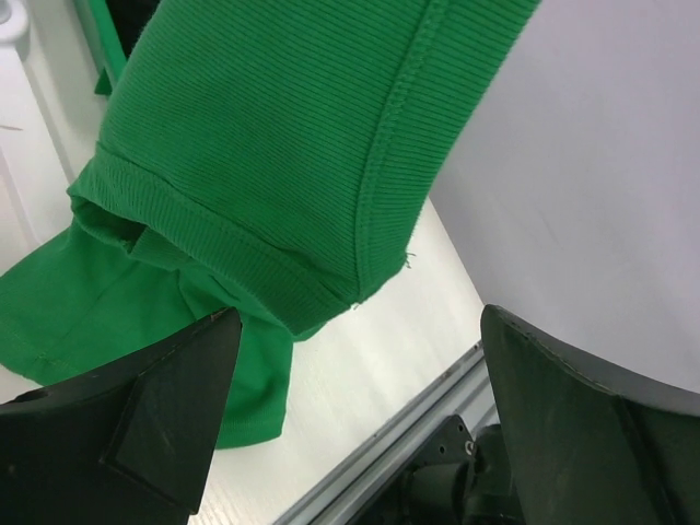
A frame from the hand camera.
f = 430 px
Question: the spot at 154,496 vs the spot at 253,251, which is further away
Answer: That would be the spot at 253,251.

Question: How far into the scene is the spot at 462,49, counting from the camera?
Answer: Around 3.9 in.

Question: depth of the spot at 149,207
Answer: It's about 5.2 in away.

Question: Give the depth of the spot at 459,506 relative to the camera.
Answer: Roughly 12.6 in.

